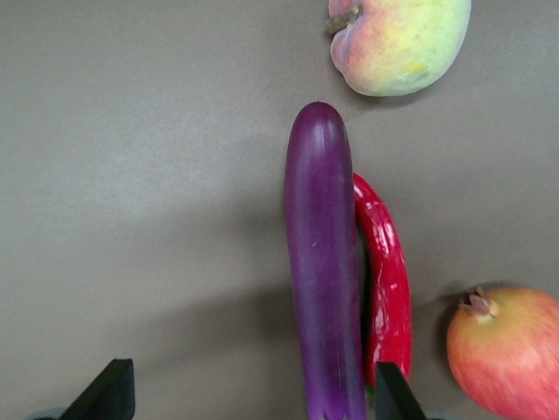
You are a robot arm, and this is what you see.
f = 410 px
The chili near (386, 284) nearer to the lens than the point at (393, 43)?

no

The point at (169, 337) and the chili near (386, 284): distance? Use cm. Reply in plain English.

The actual distance between the point at (169, 337) and the chili near (386, 284) is close to 14.2cm.

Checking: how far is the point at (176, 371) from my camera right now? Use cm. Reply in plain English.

From the lens, the point at (176, 371) is about 26.4cm away.

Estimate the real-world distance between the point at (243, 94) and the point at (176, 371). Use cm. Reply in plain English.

The vector from the point at (243, 94) to the point at (176, 371) has a length of 18.3cm.

